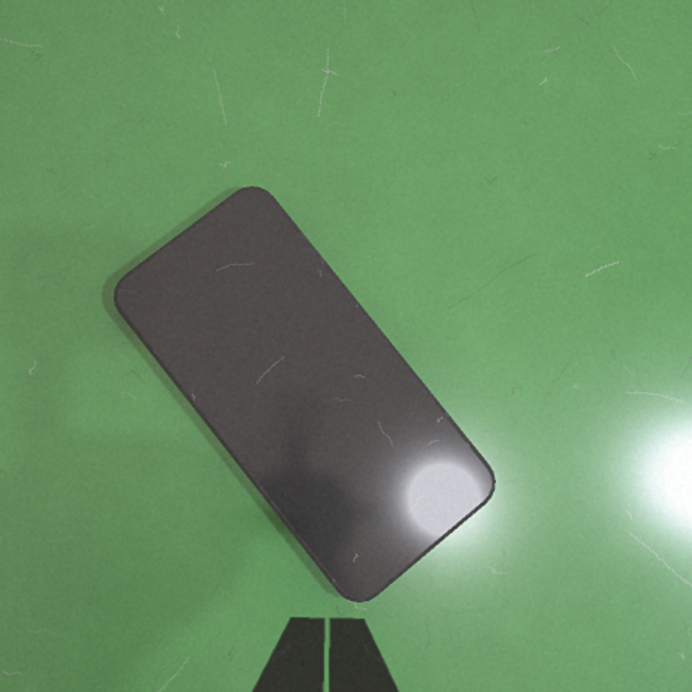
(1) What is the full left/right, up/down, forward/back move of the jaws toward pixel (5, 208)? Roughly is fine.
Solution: Left 13 centimetres, then up 7 centimetres, then forward 17 centimetres
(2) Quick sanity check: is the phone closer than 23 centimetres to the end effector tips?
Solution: Yes
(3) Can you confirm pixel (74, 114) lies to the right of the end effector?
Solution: No
